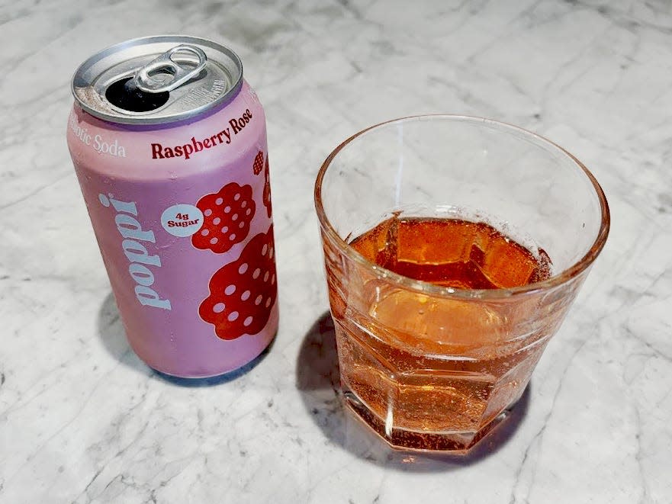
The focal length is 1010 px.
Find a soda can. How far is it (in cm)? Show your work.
Location: (179, 200)
Edge pixels: (145, 38), (213, 374)
Size in the image = √((213 - 145)² + (374 - 38)²) = 343 px
True size ≈ 11.1 cm
Depth = focal length · true size / size in the image = 1010 · 11.1 / 343 = 32.7 cm
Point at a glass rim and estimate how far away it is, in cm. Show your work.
Location: (448, 290)
Edge pixels: (316, 207), (606, 237)
Size in the image = √((606 - 316)² + (237 - 207)²) = 292 px
True size ≈ 8.8 cm
Depth = focal length · true size / size in the image = 1010 · 8.8 / 292 = 30.4 cm
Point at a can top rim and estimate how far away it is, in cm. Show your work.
Location: (169, 110)
Edge pixels: (70, 86), (241, 74)
Size in the image = √((241 - 70)² + (86 - 74)²) = 171 px
True size ≈ 5.5 cm
Depth = focal length · true size / size in the image = 1010 · 5.5 / 171 = 32.5 cm
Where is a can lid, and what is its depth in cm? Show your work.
Location: (157, 79)
Edge pixels: (73, 90), (241, 70)
Size in the image = √((241 - 73)² + (90 - 70)²) = 169 px
True size ≈ 5.4 cm
Depth = focal length · true size / size in the image = 1010 · 5.4 / 169 = 32.3 cm
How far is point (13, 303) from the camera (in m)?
0.402
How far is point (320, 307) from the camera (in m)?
0.405
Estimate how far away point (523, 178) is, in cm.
36.8
